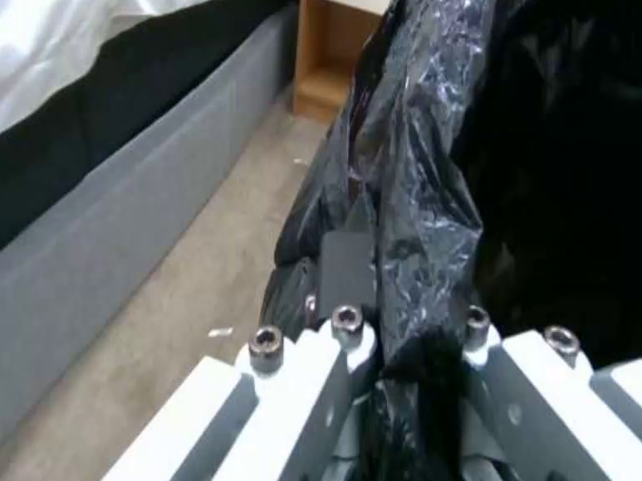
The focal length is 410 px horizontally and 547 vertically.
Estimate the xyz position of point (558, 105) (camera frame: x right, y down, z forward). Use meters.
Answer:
(0.113, -0.048, 0.183)

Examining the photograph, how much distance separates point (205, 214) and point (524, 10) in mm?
819

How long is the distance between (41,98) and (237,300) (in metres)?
0.402

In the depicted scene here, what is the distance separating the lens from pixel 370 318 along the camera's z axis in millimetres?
100

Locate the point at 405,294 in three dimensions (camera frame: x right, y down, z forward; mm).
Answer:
(20, 10, 95)

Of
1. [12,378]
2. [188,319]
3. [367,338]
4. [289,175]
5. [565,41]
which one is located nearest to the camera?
[367,338]

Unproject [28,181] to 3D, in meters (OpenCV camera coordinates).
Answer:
(-0.351, -0.054, 0.507)

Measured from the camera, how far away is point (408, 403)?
0.091 meters

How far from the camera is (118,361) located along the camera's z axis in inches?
25.91

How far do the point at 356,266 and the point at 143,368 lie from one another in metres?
0.633

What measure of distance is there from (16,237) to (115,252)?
0.537 feet

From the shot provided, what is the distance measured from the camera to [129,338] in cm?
68.6

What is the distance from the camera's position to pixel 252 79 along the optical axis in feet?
3.430

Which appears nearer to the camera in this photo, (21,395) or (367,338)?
(367,338)

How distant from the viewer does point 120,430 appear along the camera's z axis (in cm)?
59.2

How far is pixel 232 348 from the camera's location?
69.8cm

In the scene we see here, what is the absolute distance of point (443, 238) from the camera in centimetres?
9.8

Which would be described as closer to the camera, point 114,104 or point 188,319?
point 114,104

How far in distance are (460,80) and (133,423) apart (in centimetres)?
62.1

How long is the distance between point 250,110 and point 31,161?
24.36 inches

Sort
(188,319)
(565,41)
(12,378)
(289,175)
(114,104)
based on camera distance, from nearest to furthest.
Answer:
1. (565,41)
2. (12,378)
3. (114,104)
4. (188,319)
5. (289,175)

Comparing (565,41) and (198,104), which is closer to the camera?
(565,41)

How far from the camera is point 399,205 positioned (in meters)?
0.102
